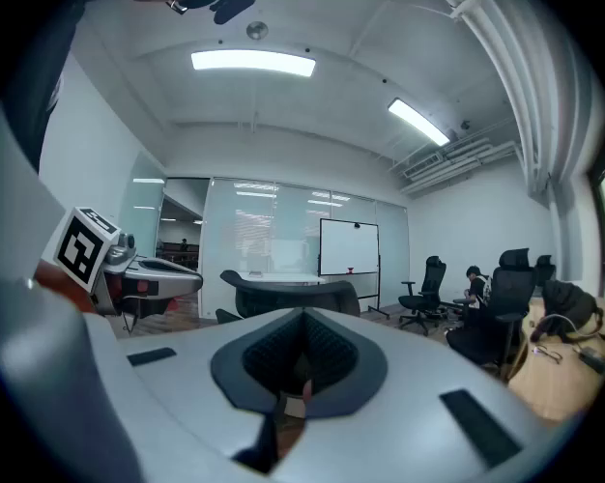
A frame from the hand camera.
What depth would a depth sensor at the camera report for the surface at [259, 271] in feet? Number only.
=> 7.2
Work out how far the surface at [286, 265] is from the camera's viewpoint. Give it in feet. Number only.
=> 7.7
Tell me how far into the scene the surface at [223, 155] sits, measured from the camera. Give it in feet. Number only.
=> 7.1
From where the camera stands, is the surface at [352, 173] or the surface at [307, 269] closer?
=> surface at [307, 269]
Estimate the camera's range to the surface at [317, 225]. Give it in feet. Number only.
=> 8.3
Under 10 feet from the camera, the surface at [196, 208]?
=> yes
